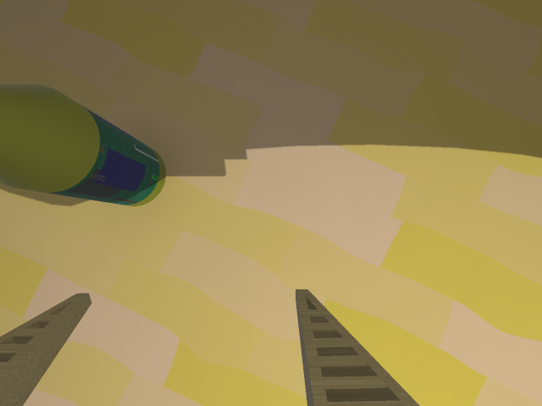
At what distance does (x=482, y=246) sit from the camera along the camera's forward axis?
26.7 centimetres

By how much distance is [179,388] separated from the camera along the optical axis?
0.878ft

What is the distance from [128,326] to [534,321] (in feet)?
1.191

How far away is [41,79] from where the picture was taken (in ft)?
0.990

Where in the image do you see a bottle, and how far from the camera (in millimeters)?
(72,150), 164 millimeters

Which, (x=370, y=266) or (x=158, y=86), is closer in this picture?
(x=370, y=266)

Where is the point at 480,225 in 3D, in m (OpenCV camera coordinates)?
(0.190, 0.020, 0.268)

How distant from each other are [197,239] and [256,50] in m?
0.194

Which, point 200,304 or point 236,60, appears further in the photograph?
point 236,60

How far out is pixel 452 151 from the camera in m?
0.276

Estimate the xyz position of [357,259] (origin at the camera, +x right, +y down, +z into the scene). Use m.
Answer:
(0.079, 0.051, 0.271)

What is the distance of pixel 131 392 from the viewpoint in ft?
0.883

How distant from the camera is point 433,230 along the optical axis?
27.0 centimetres

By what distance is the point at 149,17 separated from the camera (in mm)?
303

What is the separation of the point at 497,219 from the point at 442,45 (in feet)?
0.566

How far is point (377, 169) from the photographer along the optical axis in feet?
0.910

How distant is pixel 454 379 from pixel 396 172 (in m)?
0.187
